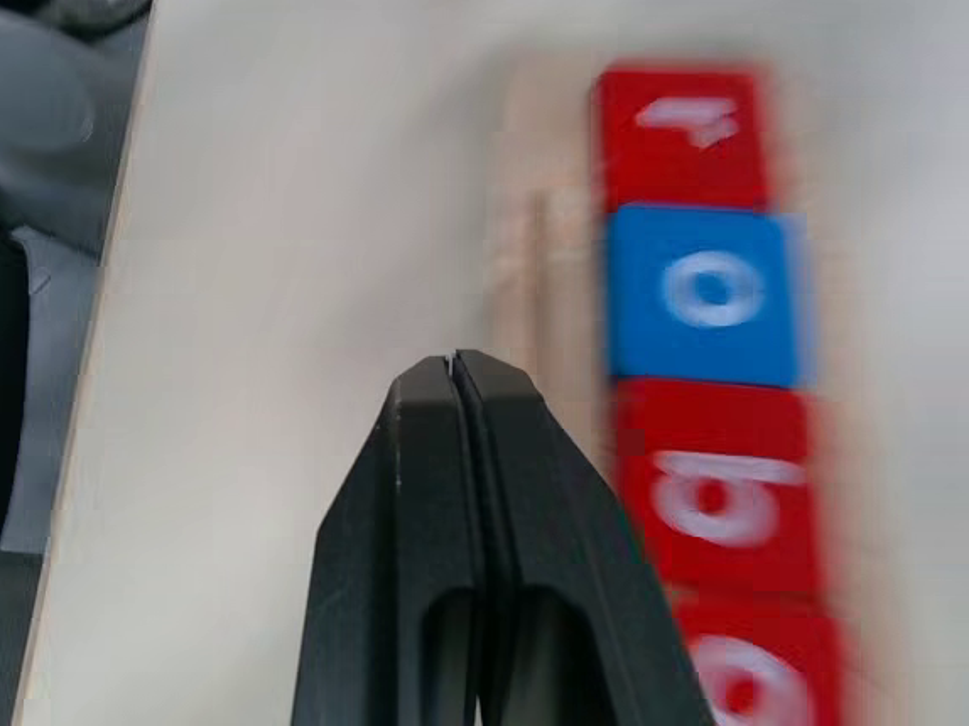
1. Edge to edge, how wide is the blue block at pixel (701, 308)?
3.1cm
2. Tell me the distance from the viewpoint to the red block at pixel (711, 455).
10.5cm
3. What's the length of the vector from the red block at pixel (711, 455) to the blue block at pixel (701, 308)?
2.6cm
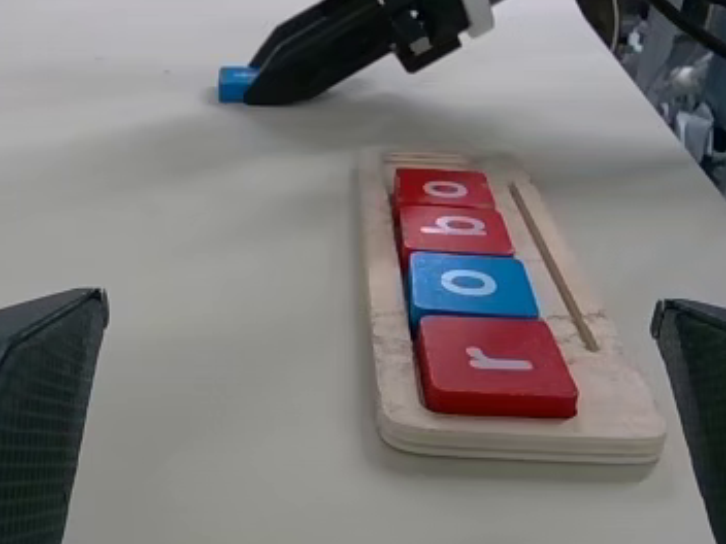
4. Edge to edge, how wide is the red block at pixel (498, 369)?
3.3cm
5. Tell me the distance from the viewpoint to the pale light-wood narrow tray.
17.0cm
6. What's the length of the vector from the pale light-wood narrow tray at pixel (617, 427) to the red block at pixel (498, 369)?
2.8cm
